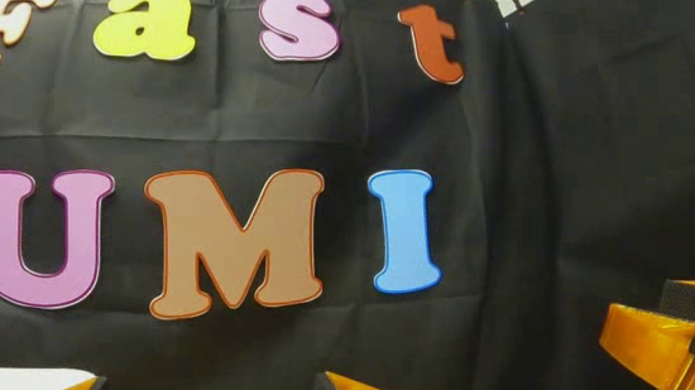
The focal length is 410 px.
The camera is separated from pixel <244, 346> by 66.4 cm.
In this image, the depth of pixel <489, 38> is roughly 87.8 cm.
The scene depth at pixel <276, 182> is 70.9 cm.
The estimated distance from pixel <15, 96> to pixel <181, 136> is 36.6 cm.
Looking at pixel <97, 251> and pixel <181, 136>, the one further back is pixel <181, 136>.
